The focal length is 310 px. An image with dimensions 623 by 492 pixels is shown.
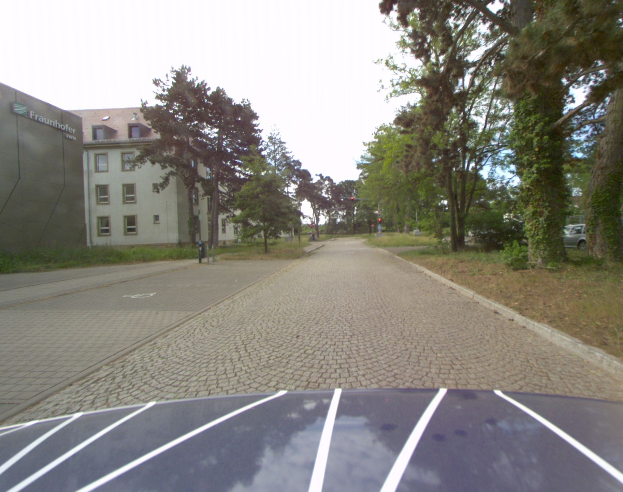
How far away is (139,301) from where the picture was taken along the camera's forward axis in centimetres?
921

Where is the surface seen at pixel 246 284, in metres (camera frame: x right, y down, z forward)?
(-2.28, 1.38, 11.59)

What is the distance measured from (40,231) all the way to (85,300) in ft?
46.9

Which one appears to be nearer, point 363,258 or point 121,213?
point 363,258

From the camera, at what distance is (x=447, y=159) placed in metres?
11.7

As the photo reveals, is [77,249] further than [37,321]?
Yes

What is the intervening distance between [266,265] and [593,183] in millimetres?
14878

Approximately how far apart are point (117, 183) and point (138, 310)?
109 ft

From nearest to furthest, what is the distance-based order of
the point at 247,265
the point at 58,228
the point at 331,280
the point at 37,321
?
the point at 37,321 → the point at 331,280 → the point at 247,265 → the point at 58,228

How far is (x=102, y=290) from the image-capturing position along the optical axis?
11010 mm

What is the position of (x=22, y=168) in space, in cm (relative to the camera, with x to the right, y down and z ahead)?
(-1616, -439, 1901)

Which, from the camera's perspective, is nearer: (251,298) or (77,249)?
(251,298)

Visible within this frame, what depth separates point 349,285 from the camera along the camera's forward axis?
31.1 ft

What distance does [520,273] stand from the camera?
310 inches

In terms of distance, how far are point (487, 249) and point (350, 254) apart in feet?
28.5

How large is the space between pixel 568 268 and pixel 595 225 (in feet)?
6.70

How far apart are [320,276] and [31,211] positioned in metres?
18.4

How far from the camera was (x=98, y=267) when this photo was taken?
18002mm

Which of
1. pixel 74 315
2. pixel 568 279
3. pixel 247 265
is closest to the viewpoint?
pixel 568 279

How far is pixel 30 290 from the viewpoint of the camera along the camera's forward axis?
11.4 metres

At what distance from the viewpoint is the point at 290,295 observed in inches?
342

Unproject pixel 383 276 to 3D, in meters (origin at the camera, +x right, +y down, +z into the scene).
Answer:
(2.71, 1.12, 11.28)

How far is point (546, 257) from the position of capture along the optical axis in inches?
284
